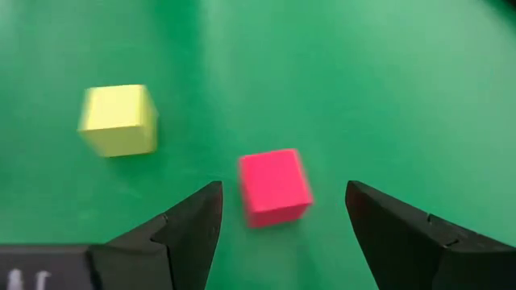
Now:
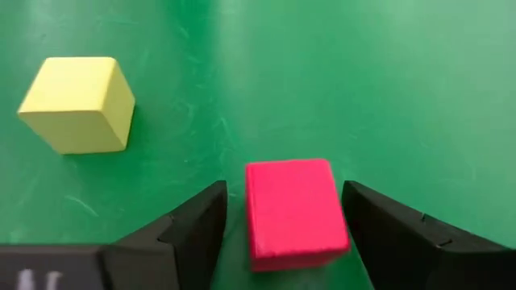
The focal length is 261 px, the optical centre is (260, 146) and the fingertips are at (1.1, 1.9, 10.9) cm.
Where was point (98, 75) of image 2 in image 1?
[133, 99]
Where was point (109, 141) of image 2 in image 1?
[143, 145]
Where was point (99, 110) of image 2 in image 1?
[136, 125]
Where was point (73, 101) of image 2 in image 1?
[118, 120]
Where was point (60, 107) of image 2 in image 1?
[110, 125]
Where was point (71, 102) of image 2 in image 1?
[117, 121]
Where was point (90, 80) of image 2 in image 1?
[128, 103]
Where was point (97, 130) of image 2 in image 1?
[135, 139]
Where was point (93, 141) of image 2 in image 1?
[131, 146]
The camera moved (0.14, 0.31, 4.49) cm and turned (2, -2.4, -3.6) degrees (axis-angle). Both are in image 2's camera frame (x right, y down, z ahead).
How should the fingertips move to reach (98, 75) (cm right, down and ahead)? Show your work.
Same point in image 1: (133, 99)
Lens distortion: small
With the camera's turn undone = (133, 99) rotated by (-2, 2.4, 3.6) degrees = (150, 102)
Disparity in x = 150 - 98 = 52 px
Pixels from centre = 150 - 260 = -110 px
Depth = (focal length * move right - pixels from centre * move ahead) / disparity = (261 * 0.14 - (-110) * 4.49) / 52 = (36.54 - (-493.9)) / 52 = 530.44 / 52 = 10.2 cm
Right of the camera = (x - centre x) * depth / focal length = (98 - 260) * 10.2 / 261 = -6.3 cm
Down from the camera = (y - centre y) * depth / focal length = (75 - 146) * 10.2 / 261 = -2.8 cm
From the fingertips = (right, down, depth) - fingertips = (-6.3, -2.8, 10.2) - (1.1, 1.9, 10.9) = (-7.4, -4.7, -0.7) cm
Between the fingers? no
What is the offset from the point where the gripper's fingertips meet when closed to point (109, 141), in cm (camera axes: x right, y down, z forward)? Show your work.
Same point in image 1: (143, 145)
Lens distortion: small
With the camera's turn undone = (143, 145) rotated by (-2, 2.4, 3.6) degrees = (156, 147)
Disparity in x = 156 - 109 = 47 px
Pixels from centre = 156 - 260 = -104 px
Depth = (focal length * move right - pixels from centre * move ahead) / disparity = (261 * 0.14 - (-104) * 4.49) / 47 = (36.54 - (-466.96)) / 47 = 503.5 / 47 = 10.7 cm
Right of the camera = (x - centre x) * depth / focal length = (109 - 260) * 10.7 / 261 = -6.2 cm
Down from the camera = (y - centre y) * depth / focal length = (141 - 146) * 10.7 / 261 = -0.2 cm
From the fingertips = (right, down, depth) - fingertips = (-6.2, -0.2, 10.7) - (1.1, 1.9, 10.9) = (-7.3, -2.1, -0.2) cm
Between the fingers? no
